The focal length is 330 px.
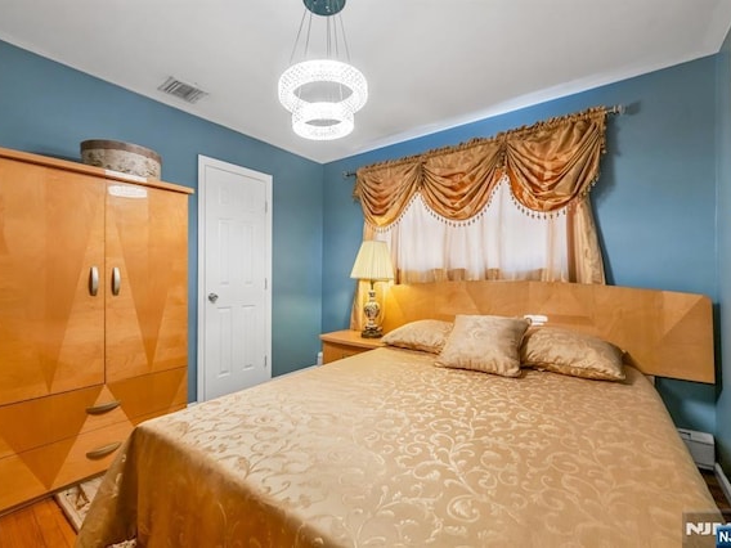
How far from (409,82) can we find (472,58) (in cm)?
44

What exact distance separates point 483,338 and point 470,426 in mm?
846

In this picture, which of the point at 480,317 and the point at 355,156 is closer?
the point at 480,317

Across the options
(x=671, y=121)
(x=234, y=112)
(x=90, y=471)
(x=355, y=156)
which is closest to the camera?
(x=90, y=471)

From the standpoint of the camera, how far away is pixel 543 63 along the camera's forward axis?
216 cm

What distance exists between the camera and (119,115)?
233cm

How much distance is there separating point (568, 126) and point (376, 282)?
193 cm

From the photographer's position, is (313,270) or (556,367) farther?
(313,270)

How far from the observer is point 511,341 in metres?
1.97

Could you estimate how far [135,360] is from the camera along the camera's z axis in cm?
201

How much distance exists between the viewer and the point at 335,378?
1.75 metres

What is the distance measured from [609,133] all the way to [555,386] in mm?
1774

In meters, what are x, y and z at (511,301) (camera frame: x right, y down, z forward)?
(1.08, 0.21, 2.51)

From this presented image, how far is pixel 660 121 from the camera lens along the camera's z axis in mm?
2166

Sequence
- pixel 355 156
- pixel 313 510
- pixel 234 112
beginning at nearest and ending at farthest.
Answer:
pixel 313 510, pixel 234 112, pixel 355 156

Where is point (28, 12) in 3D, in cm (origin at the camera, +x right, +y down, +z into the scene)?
(-179, -139, 169)

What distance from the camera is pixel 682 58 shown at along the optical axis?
82.5 inches

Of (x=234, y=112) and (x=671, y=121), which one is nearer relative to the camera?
(x=671, y=121)

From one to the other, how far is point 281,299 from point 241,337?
0.60 m

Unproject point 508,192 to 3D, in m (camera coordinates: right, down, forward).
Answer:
(1.11, -0.64, 2.63)

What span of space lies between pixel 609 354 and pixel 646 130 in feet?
4.86

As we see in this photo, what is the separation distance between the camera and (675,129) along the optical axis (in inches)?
83.9

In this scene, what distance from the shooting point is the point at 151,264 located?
6.87ft
